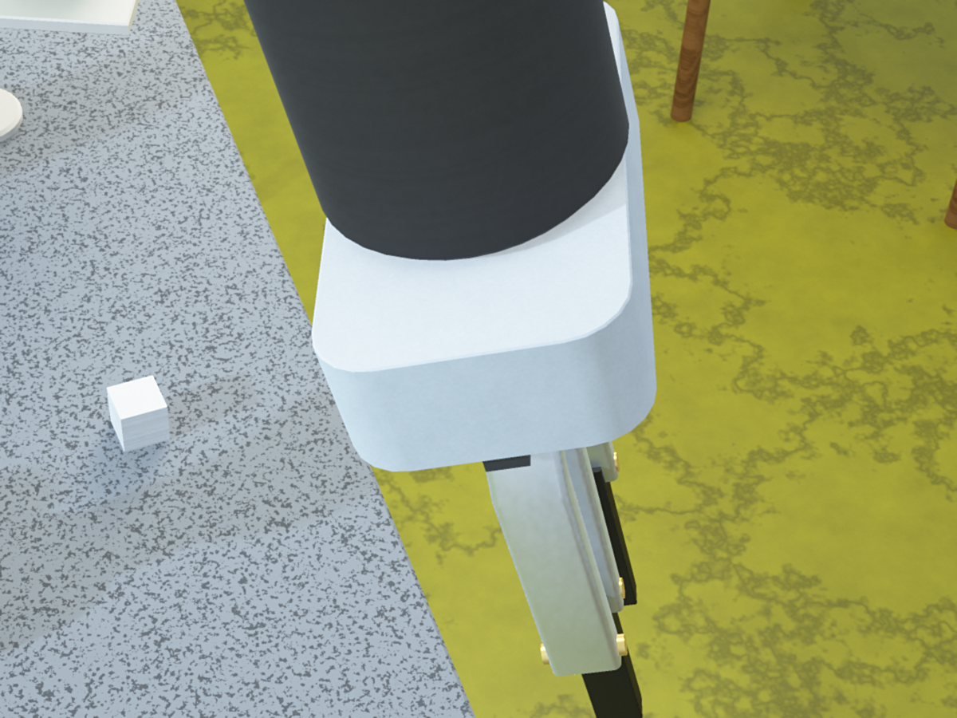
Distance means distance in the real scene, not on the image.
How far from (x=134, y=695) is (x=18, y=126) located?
1.352 ft

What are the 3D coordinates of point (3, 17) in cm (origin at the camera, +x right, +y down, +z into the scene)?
(-25.2, -18.1, 95.8)

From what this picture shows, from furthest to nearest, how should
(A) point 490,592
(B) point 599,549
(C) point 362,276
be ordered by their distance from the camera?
(A) point 490,592 > (B) point 599,549 > (C) point 362,276

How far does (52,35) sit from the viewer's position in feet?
3.692

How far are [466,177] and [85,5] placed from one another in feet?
2.361

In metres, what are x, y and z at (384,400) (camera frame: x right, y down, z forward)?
(-0.016, 0.007, 0.305)

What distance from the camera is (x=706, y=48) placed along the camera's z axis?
247.5cm

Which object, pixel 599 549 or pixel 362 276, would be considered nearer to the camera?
pixel 362 276

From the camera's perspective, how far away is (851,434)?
195.2 centimetres

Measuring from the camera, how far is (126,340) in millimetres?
931

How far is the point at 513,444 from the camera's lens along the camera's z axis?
312 millimetres

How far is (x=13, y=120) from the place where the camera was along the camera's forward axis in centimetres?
104.8

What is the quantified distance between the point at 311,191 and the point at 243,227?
121.4 cm

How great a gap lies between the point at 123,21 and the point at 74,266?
13.3 cm

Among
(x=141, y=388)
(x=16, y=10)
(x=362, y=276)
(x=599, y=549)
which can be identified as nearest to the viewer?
(x=362, y=276)

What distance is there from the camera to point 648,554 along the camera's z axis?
5.955 feet

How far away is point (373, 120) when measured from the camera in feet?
0.958

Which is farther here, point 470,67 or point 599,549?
point 599,549

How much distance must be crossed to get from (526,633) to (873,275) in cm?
69.2

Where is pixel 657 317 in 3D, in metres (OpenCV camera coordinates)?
(0.205, -0.048, 2.073)

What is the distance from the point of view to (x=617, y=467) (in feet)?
1.359

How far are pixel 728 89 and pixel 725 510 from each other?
0.754 meters

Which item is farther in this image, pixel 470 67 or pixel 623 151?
pixel 623 151
